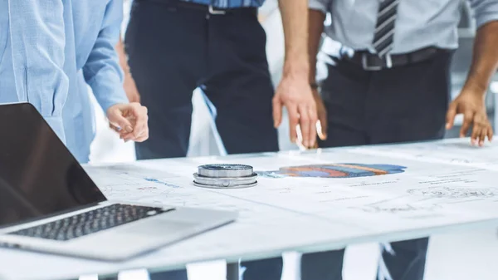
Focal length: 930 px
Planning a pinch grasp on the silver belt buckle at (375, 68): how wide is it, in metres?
approx. 0.050 m

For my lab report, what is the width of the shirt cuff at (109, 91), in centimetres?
approx. 9.1 cm

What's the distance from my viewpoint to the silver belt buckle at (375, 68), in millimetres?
approx. 2492 mm

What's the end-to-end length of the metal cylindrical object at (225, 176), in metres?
approx. 0.110 m

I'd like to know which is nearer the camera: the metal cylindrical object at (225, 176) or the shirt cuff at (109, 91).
the metal cylindrical object

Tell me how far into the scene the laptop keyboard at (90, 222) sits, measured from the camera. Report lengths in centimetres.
approx. 131.4 cm

